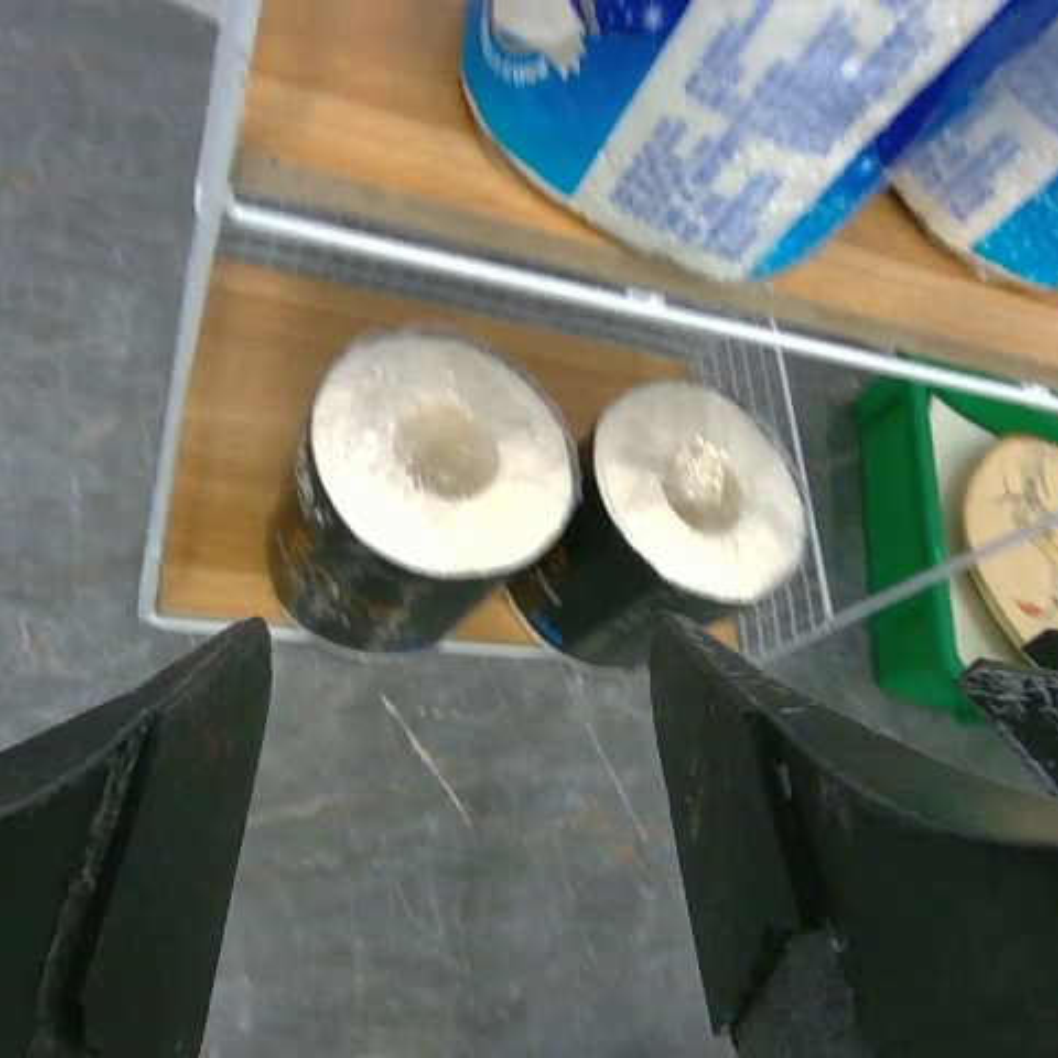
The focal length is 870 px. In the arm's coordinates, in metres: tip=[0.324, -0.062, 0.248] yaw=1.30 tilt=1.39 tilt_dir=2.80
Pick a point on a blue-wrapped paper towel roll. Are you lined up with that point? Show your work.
Blue-wrapped paper towel roll: at (1037, 186)
Where the gripper would land if lowered vertically: (248, 840)
Error right in the image ~ 0.131 m
Error up in the image ~ 0.118 m
Image right, in the arm's axes = (cos(yaw), sin(yaw)) = (cos(1.30), sin(1.30)) = (0.267, 0.964)
Image up, in the arm's axes = (-sin(yaw), cos(yaw)) = (-0.964, 0.267)
Move = error right * image right + error up * image up = 0.131 * (0.267, 0.964) + 0.118 * (-0.964, 0.267) = (-0.079, 0.158) m
New position = tip + move = (0.324, -0.062) + (-0.079, 0.158) = (0.245, 0.096) m
Length of the move = sqrt((-0.079)**2 + 0.158**2) = 0.177 m
Lined up (within 0.02 m)? 0.177 >= 0.02, so no
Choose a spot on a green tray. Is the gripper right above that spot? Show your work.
Green tray: at (920, 666)
Where the gripper would land if lowered vertically: (248, 840)
Error right in the image ~ 0.343 m
Error up in the image ~ 0.103 m
Image right, in the arm's axes = (cos(yaw), sin(yaw)) = (cos(1.30), sin(1.30)) = (0.267, 0.964)
Image up, in the arm's axes = (-sin(yaw), cos(yaw)) = (-0.964, 0.267)
Move = error right * image right + error up * image up = 0.343 * (0.267, 0.964) + 0.103 * (-0.964, 0.267) = (-0.008, 0.358) m
New position = tip + move = (0.324, -0.062) + (-0.008, 0.358) = (0.316, 0.296) m
Length of the move = sqrt((-0.008)**2 + 0.358**2) = 0.358 m
Lined up (within 0.02 m)? 0.358 >= 0.02, so no
